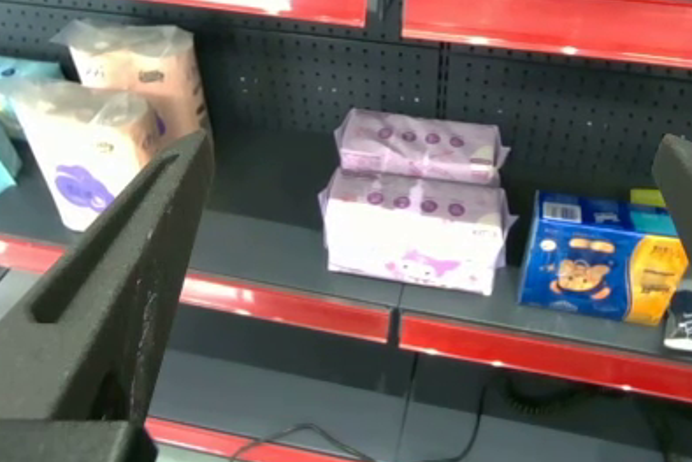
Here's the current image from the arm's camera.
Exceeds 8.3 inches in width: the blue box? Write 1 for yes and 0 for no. 0
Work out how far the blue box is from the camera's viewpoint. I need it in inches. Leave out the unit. 23.9
